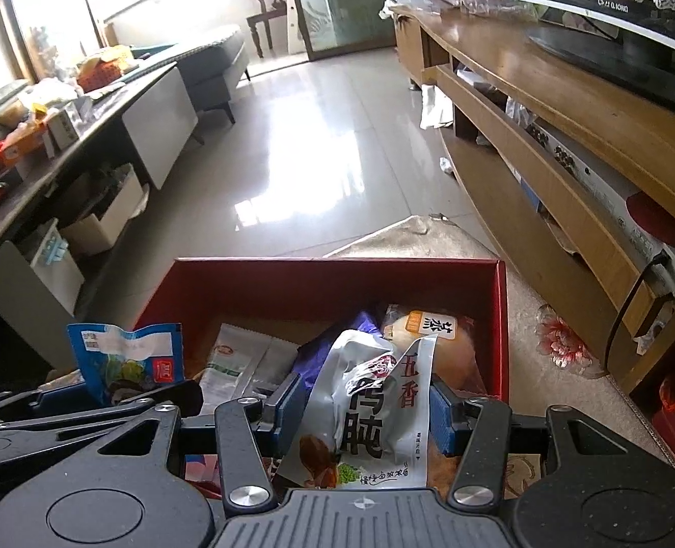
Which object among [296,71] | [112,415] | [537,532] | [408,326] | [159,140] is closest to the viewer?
[537,532]

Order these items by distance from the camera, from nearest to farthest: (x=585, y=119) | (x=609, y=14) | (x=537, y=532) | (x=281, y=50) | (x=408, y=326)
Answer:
(x=537, y=532)
(x=408, y=326)
(x=585, y=119)
(x=609, y=14)
(x=281, y=50)

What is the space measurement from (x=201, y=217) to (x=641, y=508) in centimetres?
112.3

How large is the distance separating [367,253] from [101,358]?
25.9 cm

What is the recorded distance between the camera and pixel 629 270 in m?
0.252

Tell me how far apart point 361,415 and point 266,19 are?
3.418 m

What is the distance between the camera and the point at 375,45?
222.4 cm

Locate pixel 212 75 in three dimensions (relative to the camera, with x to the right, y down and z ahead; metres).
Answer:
(-0.536, -0.837, 1.383)

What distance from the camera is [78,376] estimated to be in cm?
34.1

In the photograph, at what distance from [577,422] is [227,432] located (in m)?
0.083

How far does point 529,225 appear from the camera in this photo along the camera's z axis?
0.570 meters

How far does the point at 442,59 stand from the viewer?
103.8 centimetres

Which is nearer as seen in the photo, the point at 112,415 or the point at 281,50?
the point at 112,415

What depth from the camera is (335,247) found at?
823 millimetres

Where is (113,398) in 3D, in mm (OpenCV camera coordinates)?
(-120, 63, 169)

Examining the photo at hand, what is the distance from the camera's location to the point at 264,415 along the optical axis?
99 millimetres

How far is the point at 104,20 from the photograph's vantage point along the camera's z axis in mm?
2506

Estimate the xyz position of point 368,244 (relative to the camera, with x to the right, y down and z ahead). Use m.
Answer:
(0.031, -0.030, 0.376)

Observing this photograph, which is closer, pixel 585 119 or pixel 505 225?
pixel 585 119

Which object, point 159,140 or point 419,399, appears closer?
point 419,399

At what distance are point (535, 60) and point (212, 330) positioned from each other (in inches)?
22.21

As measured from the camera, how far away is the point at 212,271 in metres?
0.316

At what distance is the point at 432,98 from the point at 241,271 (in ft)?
2.703
